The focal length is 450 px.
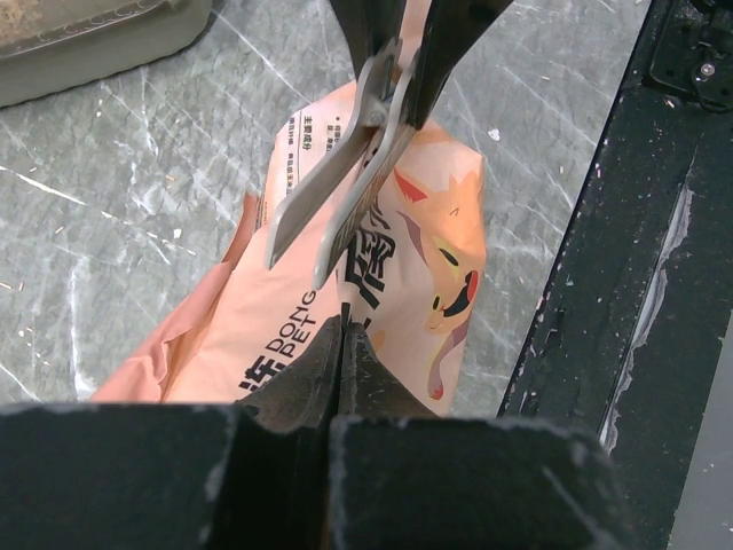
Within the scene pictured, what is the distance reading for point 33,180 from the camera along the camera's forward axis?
337 millimetres

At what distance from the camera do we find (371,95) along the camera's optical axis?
5.85 inches

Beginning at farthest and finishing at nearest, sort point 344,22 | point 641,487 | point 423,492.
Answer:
point 641,487 > point 344,22 > point 423,492

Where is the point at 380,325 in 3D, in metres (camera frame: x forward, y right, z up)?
(0.177, 0.006, -0.019)

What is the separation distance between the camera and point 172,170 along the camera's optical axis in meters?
0.335

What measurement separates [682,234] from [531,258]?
0.103 m

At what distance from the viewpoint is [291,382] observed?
92 mm

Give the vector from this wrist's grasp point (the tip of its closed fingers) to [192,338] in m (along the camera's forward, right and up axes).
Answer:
(0.042, -0.068, -0.008)

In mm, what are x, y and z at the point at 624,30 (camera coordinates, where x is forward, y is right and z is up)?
(348, 204, 194)

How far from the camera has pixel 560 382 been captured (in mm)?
293

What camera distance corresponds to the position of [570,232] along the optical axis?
1.032 ft

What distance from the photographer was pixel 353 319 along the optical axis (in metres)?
0.161

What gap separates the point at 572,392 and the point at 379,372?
239 mm

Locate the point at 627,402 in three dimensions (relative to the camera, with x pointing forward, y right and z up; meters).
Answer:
(0.286, 0.169, -0.080)

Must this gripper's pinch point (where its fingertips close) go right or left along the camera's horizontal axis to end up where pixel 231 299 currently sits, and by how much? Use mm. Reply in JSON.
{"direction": "left", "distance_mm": 52}

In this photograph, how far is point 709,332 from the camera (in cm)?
29.3

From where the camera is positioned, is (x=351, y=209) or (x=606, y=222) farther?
(x=606, y=222)

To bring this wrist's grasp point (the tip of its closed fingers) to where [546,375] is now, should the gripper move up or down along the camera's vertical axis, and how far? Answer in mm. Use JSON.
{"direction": "down", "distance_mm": 46}

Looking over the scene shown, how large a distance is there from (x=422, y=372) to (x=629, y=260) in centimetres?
19.8

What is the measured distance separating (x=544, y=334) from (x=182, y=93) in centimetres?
32.4

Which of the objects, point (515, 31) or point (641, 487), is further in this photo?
point (515, 31)

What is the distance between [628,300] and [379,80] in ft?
0.800

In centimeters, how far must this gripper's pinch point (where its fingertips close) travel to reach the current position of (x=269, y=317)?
4.8

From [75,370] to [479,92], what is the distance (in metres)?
0.355

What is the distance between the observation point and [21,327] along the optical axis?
31.3cm

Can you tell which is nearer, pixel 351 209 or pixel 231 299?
pixel 351 209

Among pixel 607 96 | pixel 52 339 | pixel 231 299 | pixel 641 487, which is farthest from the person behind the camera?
pixel 607 96
